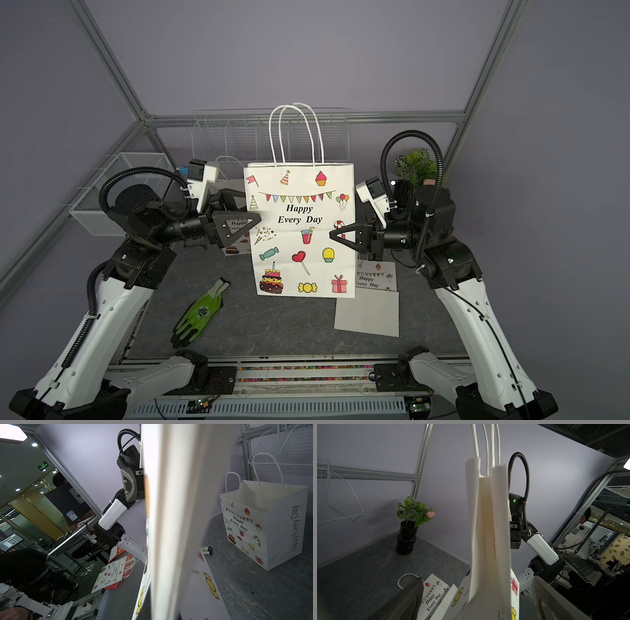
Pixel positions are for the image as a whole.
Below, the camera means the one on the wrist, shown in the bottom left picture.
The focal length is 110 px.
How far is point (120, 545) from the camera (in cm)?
52.3
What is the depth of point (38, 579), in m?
1.914
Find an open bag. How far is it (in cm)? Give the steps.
Position in the image: (240, 523)
Endpoints: (257, 563), (265, 481)
Span in the image = sqrt((265 - 257)**2 + (563 - 481)**2) = 82 px
Real span ~ 30.8 cm
Distance = focal length * real span / span in the image = 110 * 30.8 / 82 = 41.3 cm
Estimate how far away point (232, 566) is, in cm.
50.5
